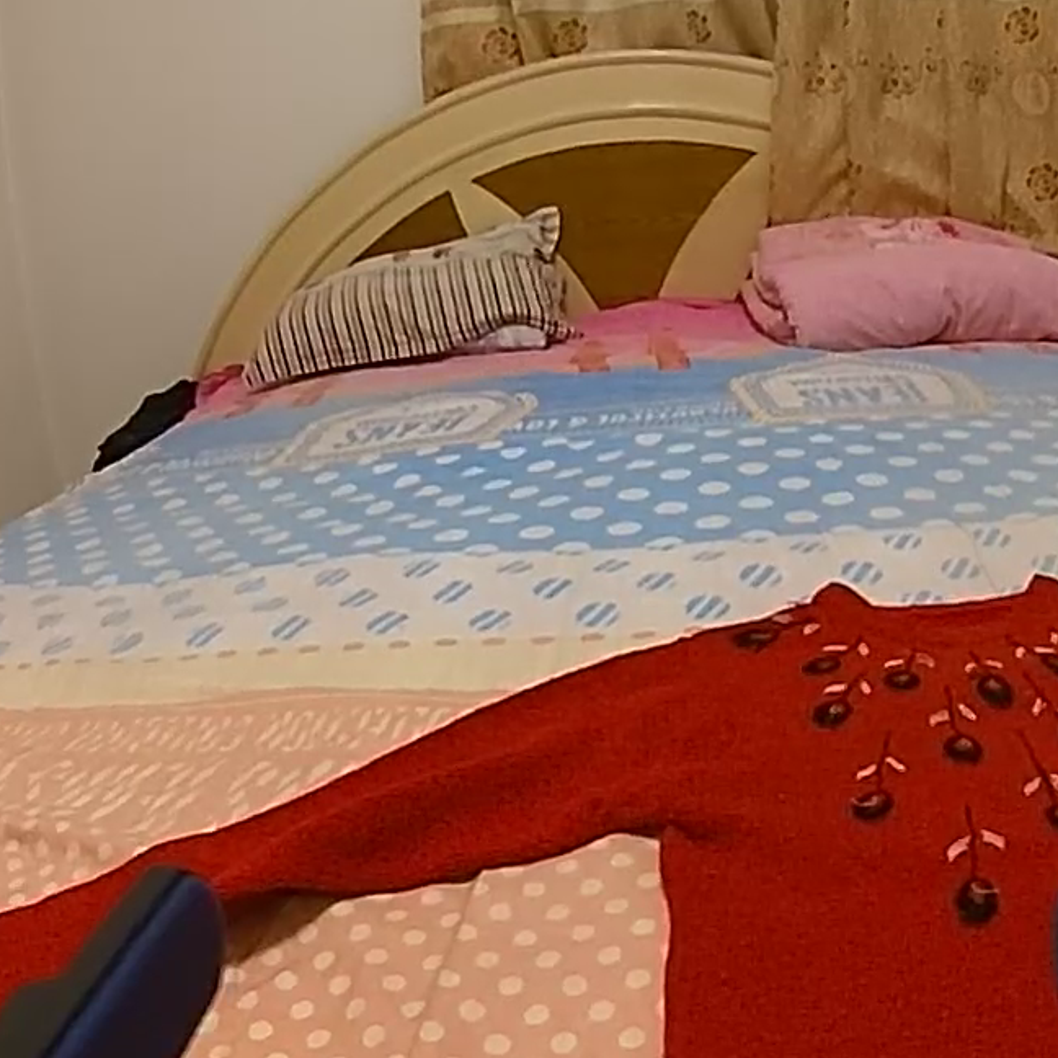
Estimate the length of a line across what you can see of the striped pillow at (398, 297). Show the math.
Physical span ≈ 54.0 cm
Edges: (278, 316), (561, 273)
Span in the image = √((561 - 278)² + (316 - 273)²) = 286 px
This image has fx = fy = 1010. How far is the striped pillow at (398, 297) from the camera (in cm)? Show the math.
Depth = focal length × physical span / span in the image = 1010 × 54.0 / 286 = 190.7 cm
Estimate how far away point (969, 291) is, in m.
1.480
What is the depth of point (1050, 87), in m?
1.746
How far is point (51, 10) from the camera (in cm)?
181.5
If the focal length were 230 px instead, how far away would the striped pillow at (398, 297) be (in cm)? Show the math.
Depth = focal length × physical span / span in the image = 230 × 54.0 / 286 = 43.4 cm
